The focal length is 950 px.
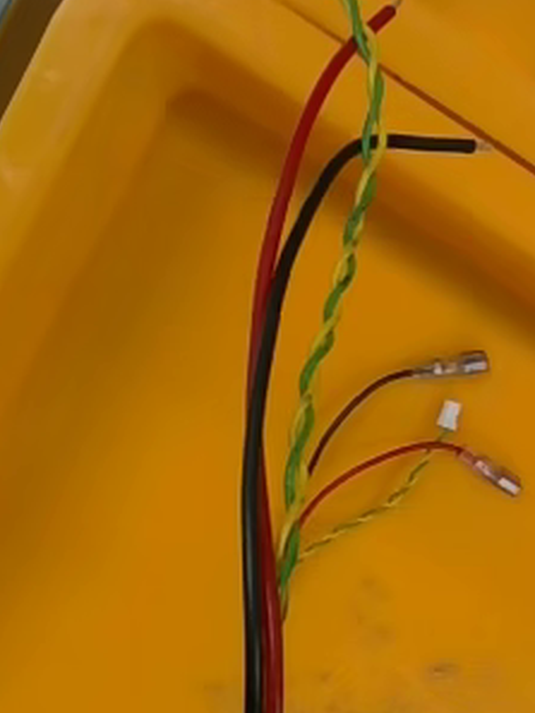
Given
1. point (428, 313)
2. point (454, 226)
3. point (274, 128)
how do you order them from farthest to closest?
point (428, 313)
point (274, 128)
point (454, 226)

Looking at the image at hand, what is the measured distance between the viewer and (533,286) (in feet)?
0.82

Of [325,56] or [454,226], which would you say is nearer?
[325,56]

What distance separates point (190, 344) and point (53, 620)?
0.334 ft

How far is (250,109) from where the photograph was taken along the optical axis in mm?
257

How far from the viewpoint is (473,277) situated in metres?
0.28

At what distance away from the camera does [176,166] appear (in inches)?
11.11

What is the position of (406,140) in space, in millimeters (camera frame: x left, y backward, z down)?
(-31, -215, -47)

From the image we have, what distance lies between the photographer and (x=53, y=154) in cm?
21.8

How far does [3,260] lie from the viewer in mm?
223

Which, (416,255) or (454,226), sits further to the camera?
(416,255)

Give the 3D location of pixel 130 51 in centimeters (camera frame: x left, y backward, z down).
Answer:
(3.1, -22.0, -6.7)

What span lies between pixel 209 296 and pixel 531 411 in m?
0.10

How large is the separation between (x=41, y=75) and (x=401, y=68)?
7.9 centimetres

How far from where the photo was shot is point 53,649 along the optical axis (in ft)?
0.99

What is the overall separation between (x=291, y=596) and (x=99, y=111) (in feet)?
0.52

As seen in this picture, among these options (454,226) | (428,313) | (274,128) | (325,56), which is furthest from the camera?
(428,313)

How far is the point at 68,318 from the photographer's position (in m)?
0.29

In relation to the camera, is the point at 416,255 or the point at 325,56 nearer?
the point at 325,56

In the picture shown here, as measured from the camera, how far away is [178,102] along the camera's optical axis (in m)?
0.28

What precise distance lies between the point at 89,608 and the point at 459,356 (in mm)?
142

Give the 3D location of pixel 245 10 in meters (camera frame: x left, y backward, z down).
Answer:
(0.005, -0.213, -0.074)

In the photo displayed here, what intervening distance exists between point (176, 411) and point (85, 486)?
0.04 meters
